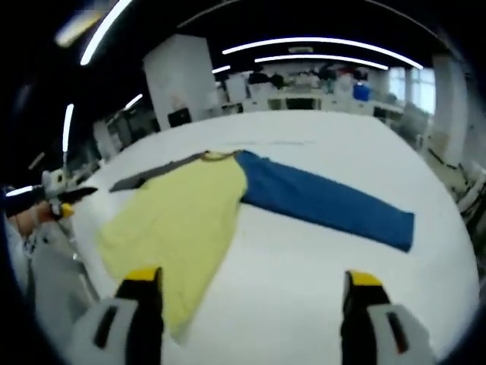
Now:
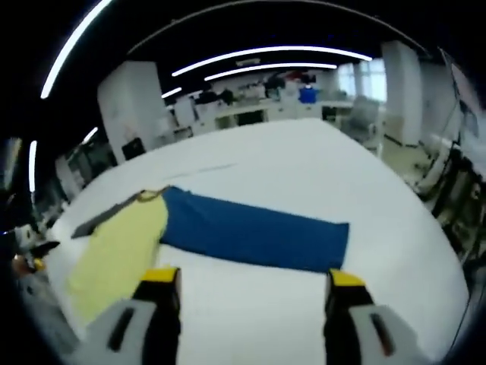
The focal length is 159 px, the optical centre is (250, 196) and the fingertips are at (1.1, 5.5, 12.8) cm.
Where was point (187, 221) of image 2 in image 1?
[272, 185]
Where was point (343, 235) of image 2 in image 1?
[410, 222]
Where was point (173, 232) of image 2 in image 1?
[256, 193]
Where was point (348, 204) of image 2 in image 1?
[411, 199]
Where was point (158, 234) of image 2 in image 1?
[240, 193]
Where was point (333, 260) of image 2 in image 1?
[404, 239]
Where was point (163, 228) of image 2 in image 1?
[245, 188]
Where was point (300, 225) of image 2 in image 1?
[377, 206]
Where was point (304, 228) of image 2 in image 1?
[378, 209]
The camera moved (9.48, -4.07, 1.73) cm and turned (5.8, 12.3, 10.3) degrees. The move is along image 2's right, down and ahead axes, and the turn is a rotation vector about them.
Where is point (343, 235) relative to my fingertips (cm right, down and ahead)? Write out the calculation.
Match in image 1: (410, 222)
Lens distortion: too large to triangulate
Depth ≈ 20.0 cm
Right of the camera ≈ 13.6 cm
Down from the camera ≈ 5.7 cm
From the fingertips = (right, down, depth) - fingertips = (13.6, 5.7, 20.0) - (1.1, 5.5, 12.8) = (12.5, 0.2, 7.2) cm
Would closing now pinch that exact spot? no
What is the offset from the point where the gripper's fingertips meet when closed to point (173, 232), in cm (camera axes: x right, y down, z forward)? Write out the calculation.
Match in image 1: (256, 193)
Lens distortion: too large to triangulate
Depth ≈ 27.0 cm
Right of the camera ≈ -14.5 cm
Down from the camera ≈ 6.8 cm
From the fingertips = (right, down, depth) - fingertips = (-14.5, 6.8, 27.0) - (1.1, 5.5, 12.8) = (-15.6, 1.3, 14.2) cm
Would closing now pinch that exact spot? no
